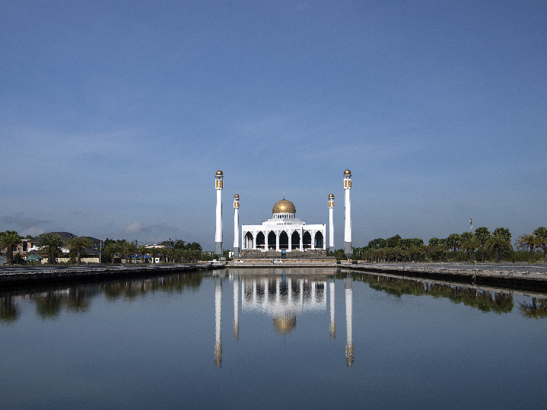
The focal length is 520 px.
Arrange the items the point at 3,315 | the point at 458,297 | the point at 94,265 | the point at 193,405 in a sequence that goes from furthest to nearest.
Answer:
the point at 94,265 → the point at 458,297 → the point at 3,315 → the point at 193,405

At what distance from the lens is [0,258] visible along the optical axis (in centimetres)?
7744

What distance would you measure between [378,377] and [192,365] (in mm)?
4347

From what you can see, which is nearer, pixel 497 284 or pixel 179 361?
pixel 179 361

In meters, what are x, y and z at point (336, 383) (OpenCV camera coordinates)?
(1.32, 3.73, 10.80)

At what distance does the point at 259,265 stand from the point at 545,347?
5990cm

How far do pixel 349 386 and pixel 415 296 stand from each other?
1957 centimetres

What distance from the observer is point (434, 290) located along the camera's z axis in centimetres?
3241

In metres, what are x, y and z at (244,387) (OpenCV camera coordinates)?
(-0.59, 3.72, 10.59)

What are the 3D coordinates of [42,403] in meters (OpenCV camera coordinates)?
(-4.23, 3.65, 9.64)

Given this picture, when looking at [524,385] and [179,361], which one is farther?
[179,361]

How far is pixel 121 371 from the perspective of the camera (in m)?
11.8

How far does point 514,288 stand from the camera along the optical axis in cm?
3187

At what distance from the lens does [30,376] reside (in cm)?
1143

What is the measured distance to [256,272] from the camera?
2431 inches

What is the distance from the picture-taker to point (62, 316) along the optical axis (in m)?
20.8

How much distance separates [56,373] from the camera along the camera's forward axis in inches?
461

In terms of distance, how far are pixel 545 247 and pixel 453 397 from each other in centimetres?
6047

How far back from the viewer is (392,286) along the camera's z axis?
1477 inches

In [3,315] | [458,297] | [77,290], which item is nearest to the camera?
[3,315]

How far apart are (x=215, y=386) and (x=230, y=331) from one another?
6566 millimetres

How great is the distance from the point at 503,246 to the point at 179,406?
2613 inches
